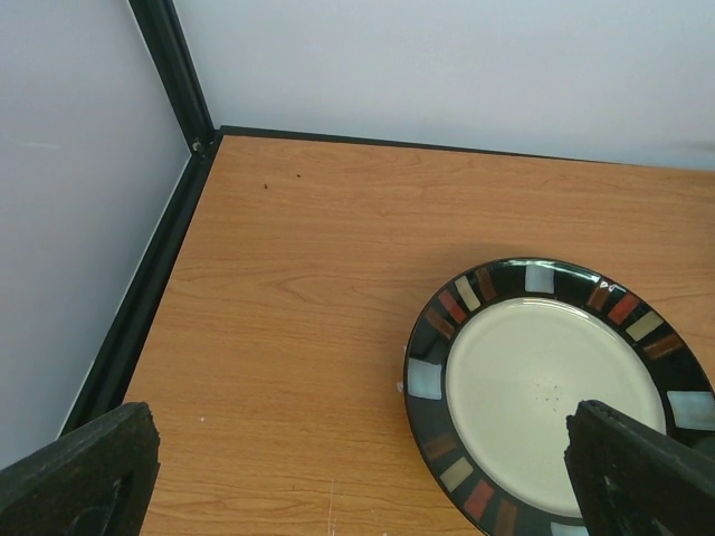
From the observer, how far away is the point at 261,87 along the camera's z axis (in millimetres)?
504

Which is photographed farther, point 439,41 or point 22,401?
point 439,41

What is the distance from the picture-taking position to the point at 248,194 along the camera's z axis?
0.472 meters

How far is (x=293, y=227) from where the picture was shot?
449mm

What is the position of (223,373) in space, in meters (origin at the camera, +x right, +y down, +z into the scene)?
(-0.108, 0.087, 0.364)

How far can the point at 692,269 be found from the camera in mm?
424

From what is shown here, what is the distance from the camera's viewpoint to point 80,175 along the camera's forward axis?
0.372 m

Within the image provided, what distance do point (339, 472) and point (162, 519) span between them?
0.128 metres

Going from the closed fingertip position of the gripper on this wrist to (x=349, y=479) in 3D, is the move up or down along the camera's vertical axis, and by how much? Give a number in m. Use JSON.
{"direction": "down", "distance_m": 0.120}

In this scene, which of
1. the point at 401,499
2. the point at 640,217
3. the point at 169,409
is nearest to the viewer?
the point at 401,499

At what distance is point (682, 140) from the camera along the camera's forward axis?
1.607ft

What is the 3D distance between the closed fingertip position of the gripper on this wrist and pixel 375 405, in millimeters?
267

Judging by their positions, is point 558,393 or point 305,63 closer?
point 558,393

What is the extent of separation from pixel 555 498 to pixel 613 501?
248mm

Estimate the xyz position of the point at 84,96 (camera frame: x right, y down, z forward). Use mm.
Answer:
(-227, -145, 364)

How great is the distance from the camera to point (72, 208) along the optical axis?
0.365 m

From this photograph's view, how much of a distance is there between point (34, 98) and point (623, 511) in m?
0.404

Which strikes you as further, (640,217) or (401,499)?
(640,217)

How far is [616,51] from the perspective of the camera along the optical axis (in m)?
0.417

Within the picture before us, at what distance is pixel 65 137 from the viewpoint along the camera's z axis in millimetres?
349

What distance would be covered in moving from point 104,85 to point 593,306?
1.522 feet

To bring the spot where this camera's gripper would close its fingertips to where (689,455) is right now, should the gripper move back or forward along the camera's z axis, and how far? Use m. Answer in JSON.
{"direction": "back", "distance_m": 0.028}

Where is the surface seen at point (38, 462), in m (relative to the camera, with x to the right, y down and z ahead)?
(-0.048, 0.029, 0.065)

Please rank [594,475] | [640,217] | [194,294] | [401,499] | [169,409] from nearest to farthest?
[594,475]
[401,499]
[169,409]
[194,294]
[640,217]

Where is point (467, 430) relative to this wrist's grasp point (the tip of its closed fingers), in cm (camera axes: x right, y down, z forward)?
(7.9, 7.8, 21.1)

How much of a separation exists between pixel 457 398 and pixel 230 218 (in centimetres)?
28.6
